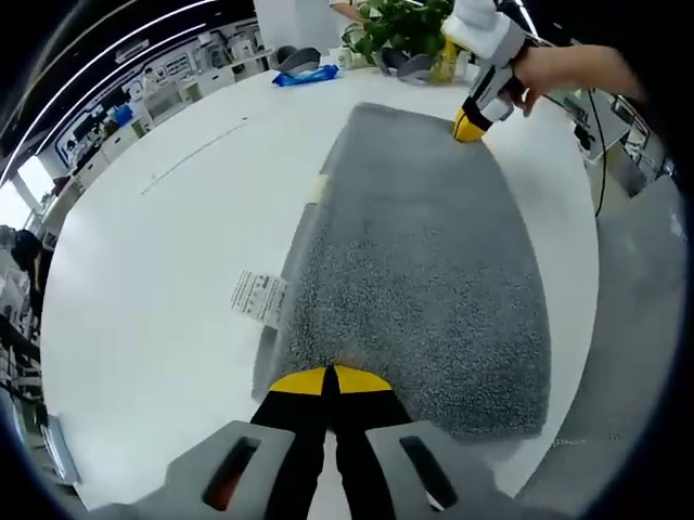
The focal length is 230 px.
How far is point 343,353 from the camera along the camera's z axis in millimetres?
117

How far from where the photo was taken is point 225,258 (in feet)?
0.575

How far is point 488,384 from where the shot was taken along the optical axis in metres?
0.099

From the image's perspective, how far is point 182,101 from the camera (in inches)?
58.79

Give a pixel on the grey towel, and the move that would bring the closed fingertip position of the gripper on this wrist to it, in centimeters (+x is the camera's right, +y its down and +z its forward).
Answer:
(423, 249), offset (5.8, -6.0, 2.3)

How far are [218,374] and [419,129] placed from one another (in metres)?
0.318

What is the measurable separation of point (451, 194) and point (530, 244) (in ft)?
0.276

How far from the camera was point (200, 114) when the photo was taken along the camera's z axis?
465mm

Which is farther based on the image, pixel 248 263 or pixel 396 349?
pixel 248 263

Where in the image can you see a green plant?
(403, 24)

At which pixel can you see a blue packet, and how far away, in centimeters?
(307, 76), 44.7 centimeters

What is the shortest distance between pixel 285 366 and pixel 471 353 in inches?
4.14

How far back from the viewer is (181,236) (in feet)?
0.644

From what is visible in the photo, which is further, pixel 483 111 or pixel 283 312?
pixel 483 111

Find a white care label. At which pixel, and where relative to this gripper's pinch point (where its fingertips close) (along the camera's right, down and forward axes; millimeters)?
(260, 294), offset (-48, -31, 17)

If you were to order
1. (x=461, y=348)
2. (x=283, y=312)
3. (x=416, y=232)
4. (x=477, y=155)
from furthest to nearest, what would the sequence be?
(x=477, y=155) → (x=416, y=232) → (x=283, y=312) → (x=461, y=348)

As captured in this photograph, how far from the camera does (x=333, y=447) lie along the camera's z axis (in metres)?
0.094

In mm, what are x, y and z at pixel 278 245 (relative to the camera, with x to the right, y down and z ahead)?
(-49, -14, 177)

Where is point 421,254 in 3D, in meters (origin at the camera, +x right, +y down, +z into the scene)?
(0.054, -0.006, 0.146)

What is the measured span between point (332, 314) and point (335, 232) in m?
0.058

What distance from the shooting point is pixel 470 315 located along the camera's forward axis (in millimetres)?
121

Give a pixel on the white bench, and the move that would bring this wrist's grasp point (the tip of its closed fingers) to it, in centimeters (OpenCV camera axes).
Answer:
(163,249), offset (-18.4, -6.5, 6.6)
